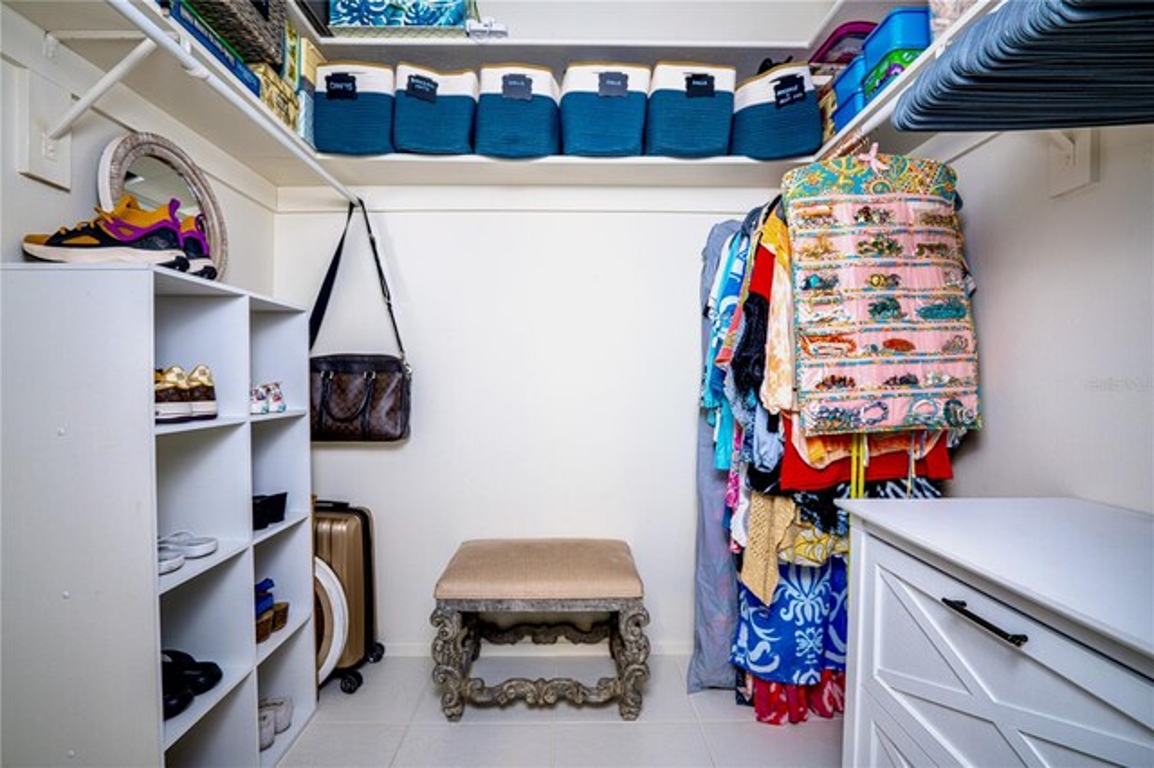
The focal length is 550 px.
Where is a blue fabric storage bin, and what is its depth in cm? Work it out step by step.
Position in the image: (778, 114)
Endpoints: (751, 155), (808, 65)
Size in pixels = sqrt((808 - 751)**2 + (155 - 65)**2) = 107 px
Real size ~ 28.5 cm
Distance = focal length * real size / size in pixels = 550 * 28.5 / 107 = 146.5 cm
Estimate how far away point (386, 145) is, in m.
1.496
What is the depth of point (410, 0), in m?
1.442
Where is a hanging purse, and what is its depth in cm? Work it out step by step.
Position in the image: (356, 375)
Endpoints: (348, 204), (361, 440)
Size in pixels = sqrt((361 - 348)**2 + (440 - 204)**2) = 236 px
Real size ~ 68.7 cm
Distance = focal length * real size / size in pixels = 550 * 68.7 / 236 = 160.1 cm
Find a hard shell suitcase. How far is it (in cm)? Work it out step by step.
Position in the image: (356, 585)
Endpoints: (341, 502), (356, 689)
Size in pixels = sqrt((356 - 341)**2 + (689 - 502)**2) = 188 px
Real size ~ 54.0 cm
Distance = focal length * real size / size in pixels = 550 * 54.0 / 188 = 158.0 cm
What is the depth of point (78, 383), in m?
0.953
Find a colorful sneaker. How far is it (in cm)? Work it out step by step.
Position in the image: (116, 238)
Endpoints: (24, 246), (179, 233)
Size in pixels = sqrt((179 - 24)**2 + (246 - 233)**2) = 156 px
Real size ~ 29.2 cm
Distance = focal length * real size / size in pixels = 550 * 29.2 / 156 = 102.9 cm
